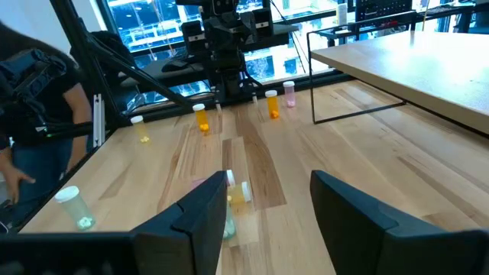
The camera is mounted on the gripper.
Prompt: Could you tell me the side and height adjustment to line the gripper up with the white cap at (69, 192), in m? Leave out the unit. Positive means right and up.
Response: [-0.257, -0.131]

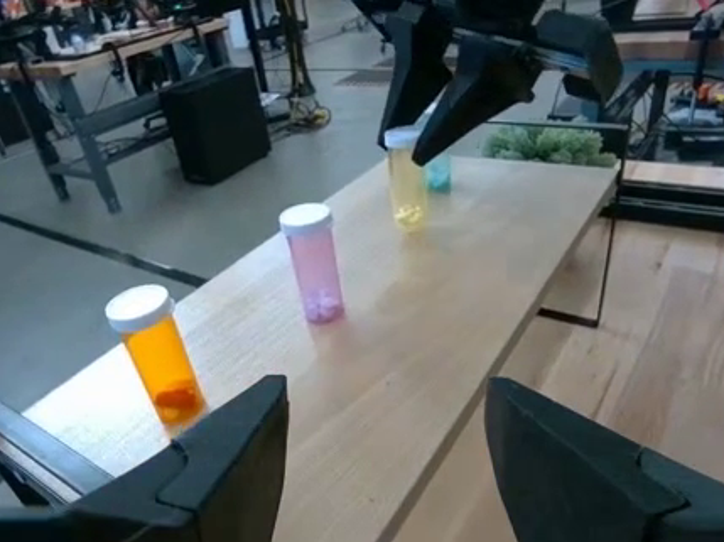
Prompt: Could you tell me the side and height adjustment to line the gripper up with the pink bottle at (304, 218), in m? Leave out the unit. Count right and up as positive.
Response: [-0.032, +0.005]

